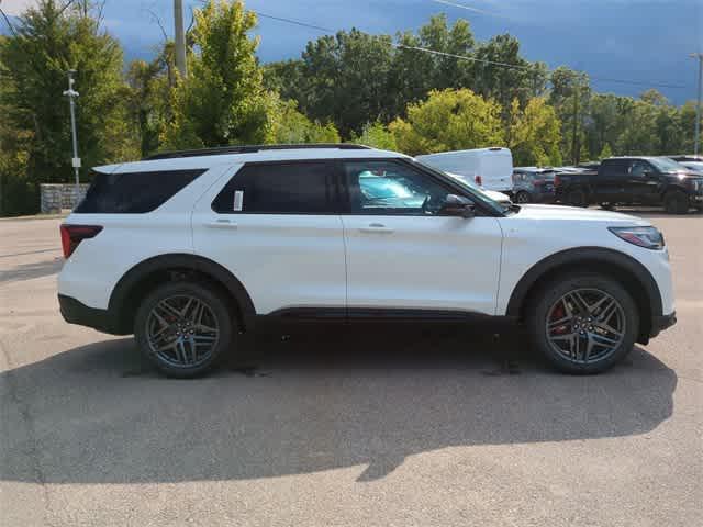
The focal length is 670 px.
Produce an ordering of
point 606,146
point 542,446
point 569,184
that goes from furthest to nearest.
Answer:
point 606,146 > point 569,184 > point 542,446

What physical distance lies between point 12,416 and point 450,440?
9.68 ft

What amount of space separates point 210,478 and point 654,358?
3.86 metres

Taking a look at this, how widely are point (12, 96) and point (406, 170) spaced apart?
127 feet

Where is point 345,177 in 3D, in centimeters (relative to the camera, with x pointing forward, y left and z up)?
(521, 5, 67)

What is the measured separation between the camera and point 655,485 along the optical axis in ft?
11.2

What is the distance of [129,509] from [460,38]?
74.3 metres

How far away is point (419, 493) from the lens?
336cm

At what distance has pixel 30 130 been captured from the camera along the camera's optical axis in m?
38.3

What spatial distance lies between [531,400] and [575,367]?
0.67 metres

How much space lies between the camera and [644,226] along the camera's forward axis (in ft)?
16.9

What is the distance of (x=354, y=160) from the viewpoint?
5215 millimetres

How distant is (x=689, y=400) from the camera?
15.0 ft

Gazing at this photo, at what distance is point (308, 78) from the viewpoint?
76.9 meters

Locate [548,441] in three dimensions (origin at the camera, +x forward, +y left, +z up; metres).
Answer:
(3.95, -1.16, -1.05)

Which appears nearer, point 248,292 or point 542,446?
point 542,446

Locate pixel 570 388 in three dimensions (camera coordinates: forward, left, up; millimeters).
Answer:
(4867, -1591, -905)

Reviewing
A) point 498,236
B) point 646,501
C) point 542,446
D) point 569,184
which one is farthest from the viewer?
point 569,184

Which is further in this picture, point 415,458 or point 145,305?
point 145,305

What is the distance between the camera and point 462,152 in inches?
921

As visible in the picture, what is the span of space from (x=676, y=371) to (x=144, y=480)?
4.00 m

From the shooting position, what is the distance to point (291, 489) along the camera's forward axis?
11.2 feet

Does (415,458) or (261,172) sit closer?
(415,458)
